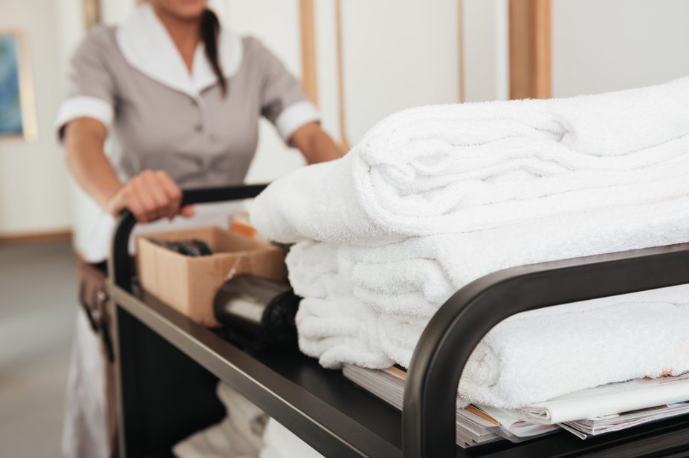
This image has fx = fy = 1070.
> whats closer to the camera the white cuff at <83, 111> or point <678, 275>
Point <678, 275>.
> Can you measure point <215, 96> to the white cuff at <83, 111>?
Roughly 0.36 m.
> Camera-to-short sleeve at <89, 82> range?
Roughly 2.27 m.
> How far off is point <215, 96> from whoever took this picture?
Roughly 2.48 m.
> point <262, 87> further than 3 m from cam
No.
